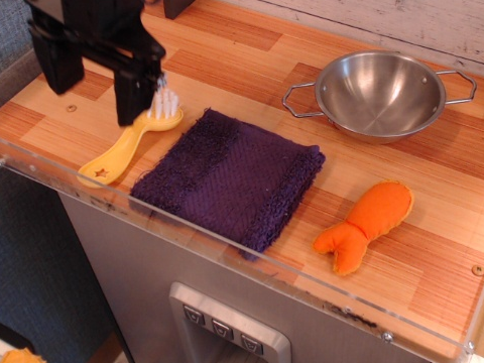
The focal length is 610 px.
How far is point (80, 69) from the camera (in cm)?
43.0
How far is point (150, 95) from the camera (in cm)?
40.9
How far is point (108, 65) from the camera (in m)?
0.387
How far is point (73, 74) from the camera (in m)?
0.425
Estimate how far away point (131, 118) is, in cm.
39.7
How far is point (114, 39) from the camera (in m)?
0.366
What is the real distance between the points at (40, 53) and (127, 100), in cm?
6.8
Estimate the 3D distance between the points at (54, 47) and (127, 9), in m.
0.058
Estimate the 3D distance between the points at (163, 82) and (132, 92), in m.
0.020
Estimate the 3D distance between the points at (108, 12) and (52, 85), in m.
0.083
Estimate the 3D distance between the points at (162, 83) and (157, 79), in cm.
0.9
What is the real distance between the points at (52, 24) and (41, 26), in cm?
0.7
